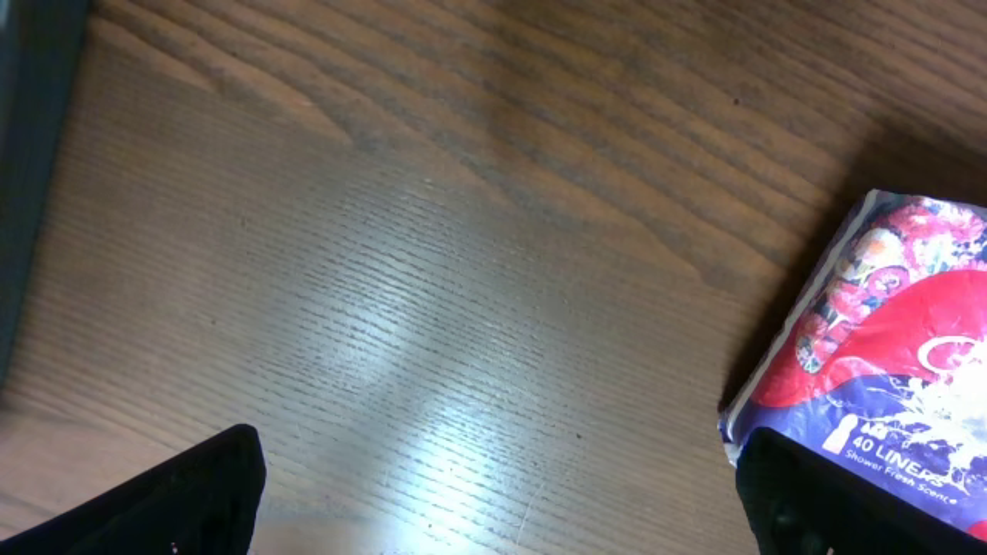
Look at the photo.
[request] Work out how far the gripper fingertips are from the package. In centimetres, please. Roughly is fine.
[reply] 15
